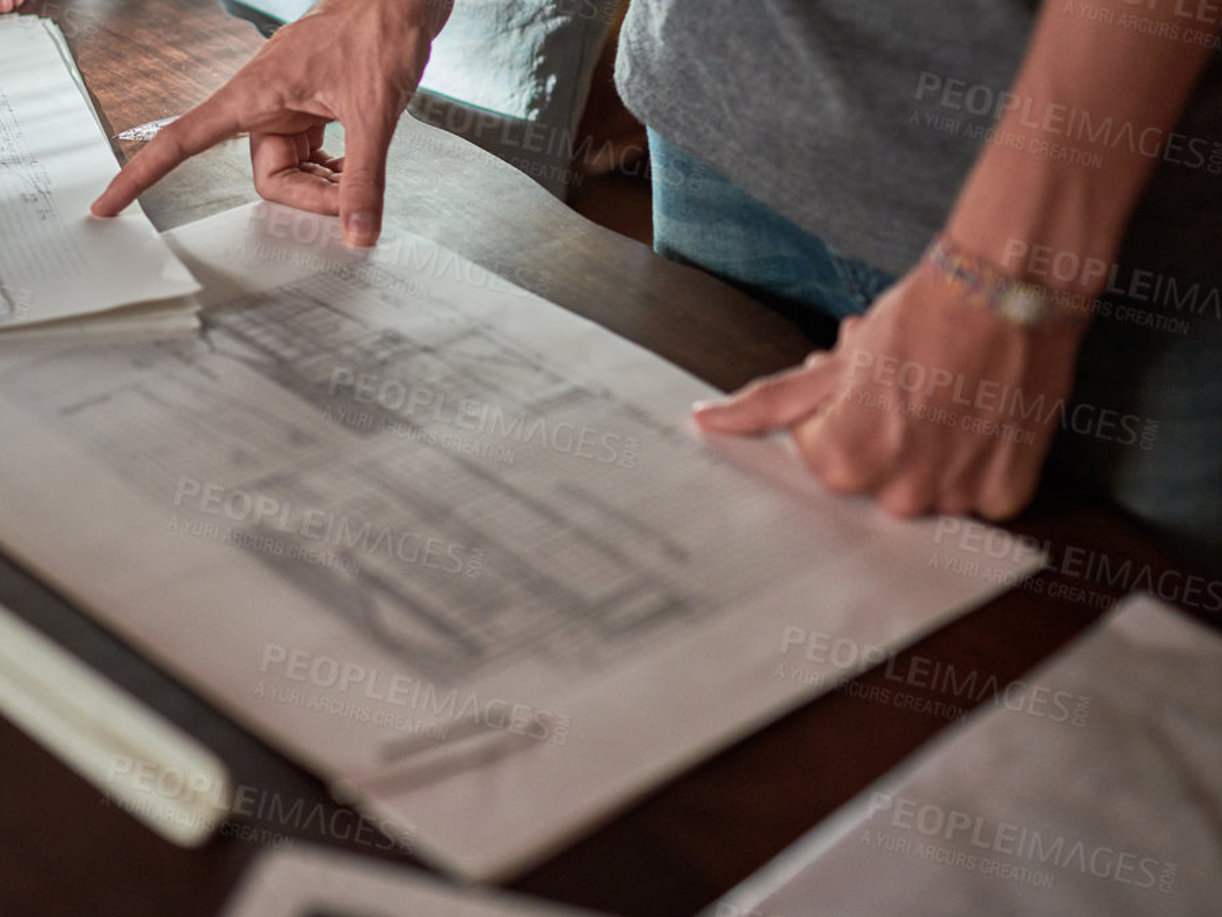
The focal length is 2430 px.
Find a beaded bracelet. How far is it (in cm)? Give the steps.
Position in the image: (1004, 288)
Edge pixels: (924, 255), (1081, 322)
Size in pixels = √((1081 − 924)² + (322 − 255)²) = 171 px
Real size ≈ 6.1 cm
Distance = focal length × real size ÷ size in pixels = 2430 × 6.1 ÷ 171 = 86.7 cm
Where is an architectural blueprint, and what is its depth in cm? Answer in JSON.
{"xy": [414, 525], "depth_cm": 84.1}
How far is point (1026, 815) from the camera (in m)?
0.730
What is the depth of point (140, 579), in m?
0.806
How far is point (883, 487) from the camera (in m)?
0.872
